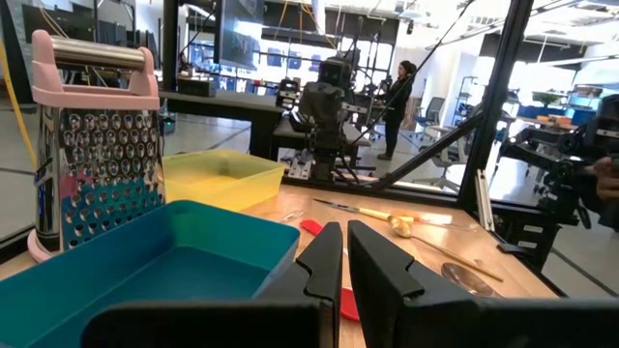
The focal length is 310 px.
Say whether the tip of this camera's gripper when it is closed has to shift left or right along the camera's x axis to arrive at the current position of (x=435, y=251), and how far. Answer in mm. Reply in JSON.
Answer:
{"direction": "right", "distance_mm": 200}

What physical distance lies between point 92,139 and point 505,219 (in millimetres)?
840

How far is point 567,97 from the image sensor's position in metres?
4.072

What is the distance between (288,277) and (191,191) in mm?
455

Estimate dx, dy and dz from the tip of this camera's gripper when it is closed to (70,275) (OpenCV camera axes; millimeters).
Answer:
(-242, 75, 187)

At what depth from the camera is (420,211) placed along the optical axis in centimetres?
71.0

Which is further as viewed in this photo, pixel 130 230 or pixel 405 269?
pixel 130 230

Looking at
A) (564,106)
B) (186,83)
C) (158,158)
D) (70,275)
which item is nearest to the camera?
(70,275)

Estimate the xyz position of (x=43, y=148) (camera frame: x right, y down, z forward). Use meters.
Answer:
(-0.279, -0.030, 0.321)

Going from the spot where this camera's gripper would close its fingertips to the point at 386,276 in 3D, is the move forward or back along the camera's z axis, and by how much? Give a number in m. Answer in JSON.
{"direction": "back", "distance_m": 0.043}

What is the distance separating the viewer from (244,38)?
1.159m

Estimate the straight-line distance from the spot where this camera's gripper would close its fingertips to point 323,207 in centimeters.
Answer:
55.1

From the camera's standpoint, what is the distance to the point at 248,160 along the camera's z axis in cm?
73.2

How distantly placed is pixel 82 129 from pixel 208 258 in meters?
0.214

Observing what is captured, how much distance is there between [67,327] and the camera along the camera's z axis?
28.7 cm

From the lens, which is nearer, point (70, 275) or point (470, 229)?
point (70, 275)

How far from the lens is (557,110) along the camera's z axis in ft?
13.546

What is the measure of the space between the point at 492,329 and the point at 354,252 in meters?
0.058

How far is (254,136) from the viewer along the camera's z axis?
3.655ft

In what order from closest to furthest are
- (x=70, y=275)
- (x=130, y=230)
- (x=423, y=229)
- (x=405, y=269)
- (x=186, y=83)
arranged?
(x=405, y=269), (x=70, y=275), (x=130, y=230), (x=423, y=229), (x=186, y=83)

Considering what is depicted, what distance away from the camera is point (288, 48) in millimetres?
3975

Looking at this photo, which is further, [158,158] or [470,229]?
[470,229]

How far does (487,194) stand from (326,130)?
0.395 metres

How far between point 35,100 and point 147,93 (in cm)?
10.4

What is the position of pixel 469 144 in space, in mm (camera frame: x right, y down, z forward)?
(379, -79, 751)

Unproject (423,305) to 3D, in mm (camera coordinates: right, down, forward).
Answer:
(18, 21, 52)

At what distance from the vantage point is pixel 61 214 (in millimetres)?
330
